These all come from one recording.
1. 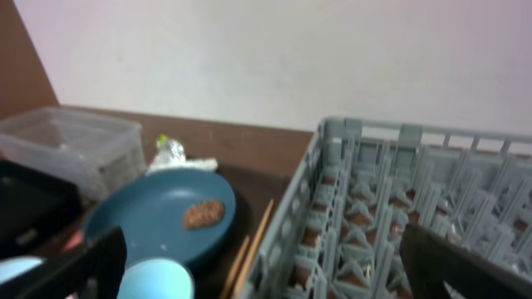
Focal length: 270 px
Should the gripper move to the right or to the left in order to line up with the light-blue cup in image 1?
left
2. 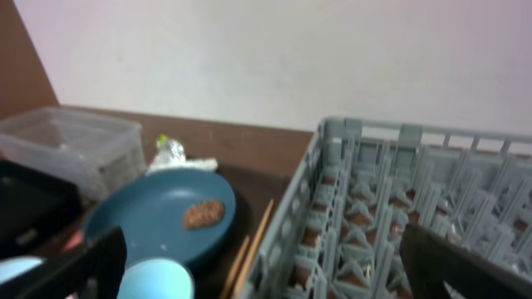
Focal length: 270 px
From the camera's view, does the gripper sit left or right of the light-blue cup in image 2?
right
